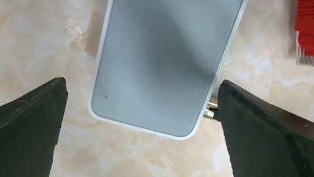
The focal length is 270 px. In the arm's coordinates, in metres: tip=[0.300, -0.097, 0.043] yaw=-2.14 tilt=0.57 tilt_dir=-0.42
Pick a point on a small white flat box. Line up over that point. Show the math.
Small white flat box: pixel (170, 42)
Going straight down, the gripper lands at: (140, 82)
Gap right in the picture ≈ 0.016 m
Gap up in the picture ≈ 0.025 m
Picture right, in the arm's axes = (cos(yaw), sin(yaw)) = (cos(-2.14), sin(-2.14)) = (-0.539, -0.842)
Picture up, in the arm's axes = (-sin(yaw), cos(yaw)) = (0.842, -0.539)
Move = gap right × picture right + gap up × picture up = 0.016 × (-0.539, -0.842) + 0.025 × (0.842, -0.539) = (0.012, -0.027) m
New position = tip + move = (0.300, -0.097) + (0.012, -0.027) = (0.312, -0.124) m
Length of the move = √(0.012² + (-0.027)²) = 0.030 m
Lined up before moving (within 0.02 m)? 0.030 ≥ 0.02, so no
